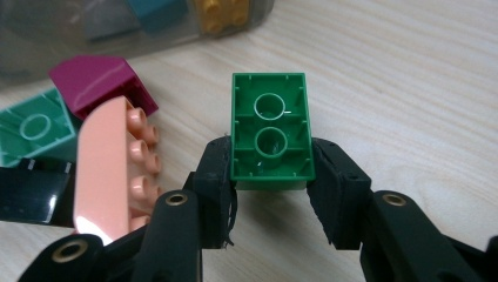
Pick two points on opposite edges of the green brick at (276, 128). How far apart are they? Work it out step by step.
Actual span ~ 2.8 cm
Endpoints: (231, 128), (309, 128)
Span in the image = 309 - 231 = 78 px
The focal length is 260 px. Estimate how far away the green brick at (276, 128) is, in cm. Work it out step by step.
Depth = focal length * actual span / span in the image = 260 * 2.8 / 78 = 9.3 cm
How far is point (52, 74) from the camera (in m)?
0.117
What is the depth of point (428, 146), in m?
0.132
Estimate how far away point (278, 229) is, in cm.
11.8
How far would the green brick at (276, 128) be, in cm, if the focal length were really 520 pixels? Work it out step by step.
Depth = focal length * actual span / span in the image = 520 * 2.8 / 78 = 18.7 cm
